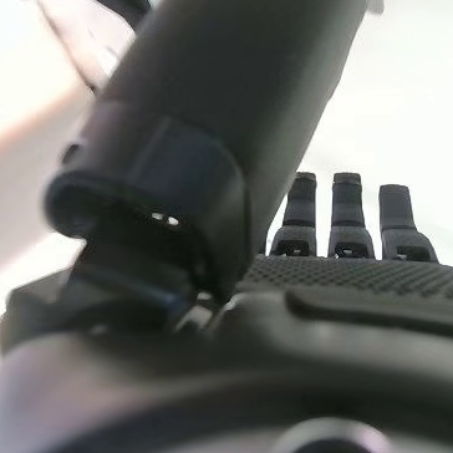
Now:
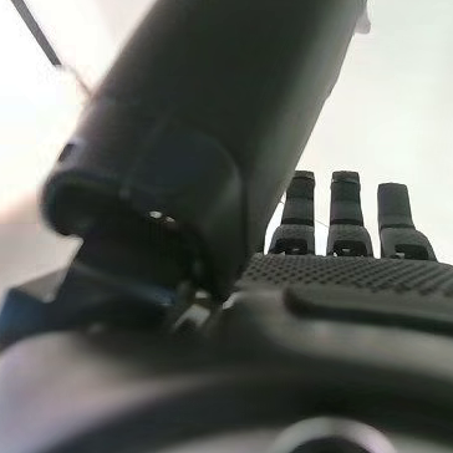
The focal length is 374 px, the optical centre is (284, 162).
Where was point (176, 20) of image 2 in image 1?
on the gripper
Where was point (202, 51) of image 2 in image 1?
on the gripper
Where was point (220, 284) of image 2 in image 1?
on the gripper
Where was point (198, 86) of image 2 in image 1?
on the gripper
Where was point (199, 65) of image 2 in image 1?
on the gripper
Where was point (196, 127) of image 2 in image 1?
on the gripper
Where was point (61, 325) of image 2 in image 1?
on the gripper
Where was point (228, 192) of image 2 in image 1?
on the gripper
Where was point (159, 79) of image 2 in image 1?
on the gripper
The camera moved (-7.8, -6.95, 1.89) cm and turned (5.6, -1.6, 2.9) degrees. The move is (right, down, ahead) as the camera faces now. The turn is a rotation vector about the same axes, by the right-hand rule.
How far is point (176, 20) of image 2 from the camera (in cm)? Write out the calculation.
Same point in image 1: it moves with the camera, so can't triangulate
Depth by eye ≈ 6.3 cm
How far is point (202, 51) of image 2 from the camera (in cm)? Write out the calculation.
Same point in image 1: it moves with the camera, so can't triangulate
Depth by eye ≈ 6.0 cm
